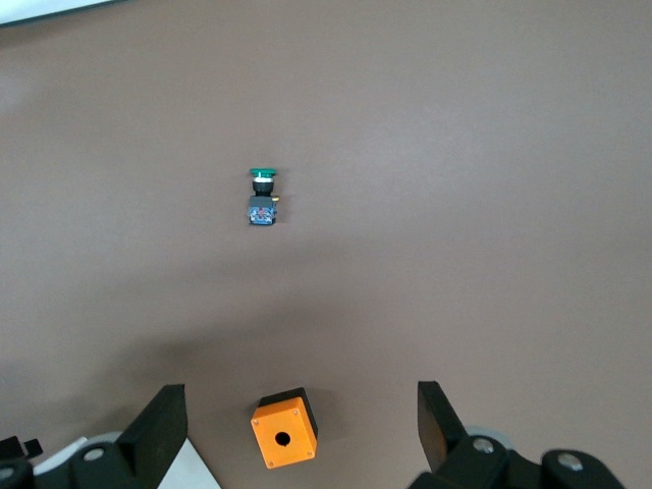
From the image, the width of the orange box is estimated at 8.6 centimetres.
